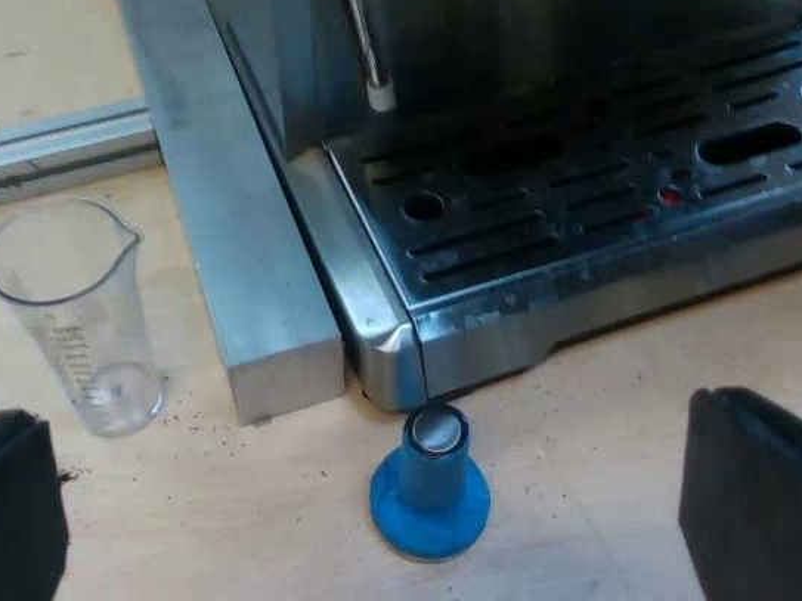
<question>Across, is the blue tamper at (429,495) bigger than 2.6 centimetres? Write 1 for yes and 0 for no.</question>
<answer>1</answer>
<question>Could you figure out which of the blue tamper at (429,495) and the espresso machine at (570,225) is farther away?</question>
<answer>The espresso machine</answer>
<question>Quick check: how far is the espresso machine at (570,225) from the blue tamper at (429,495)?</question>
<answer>14.1 centimetres</answer>
